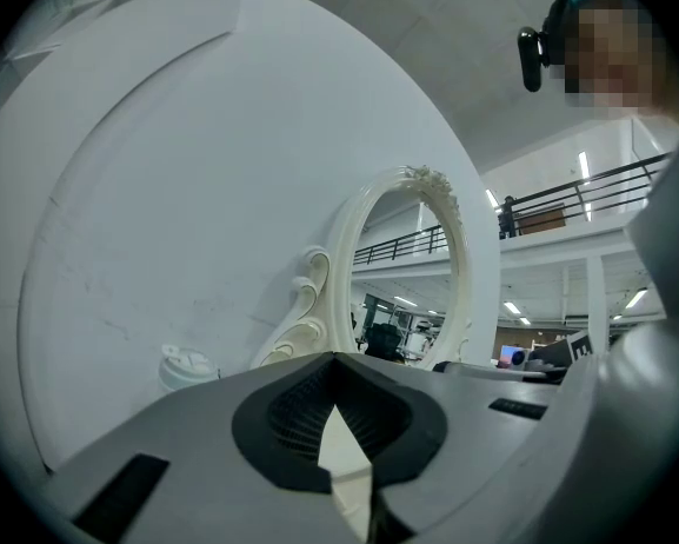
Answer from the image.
Not the pixel distance, the real one: how far is the surface at 481,133 from the cup @ 187,367? (Unit: cm) Return JSON. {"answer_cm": 578.8}
Under 9cm from the camera, the cup @ 187,367? Return JSON. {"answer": false}
How far does the surface at 231,132 sit from the surface at 303,174? (Unit: cm) Return JSON. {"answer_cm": 21.1}
The surface at 484,174 or the surface at 303,174: which one is nearer the camera? Return JSON. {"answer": "surface at 303,174"}
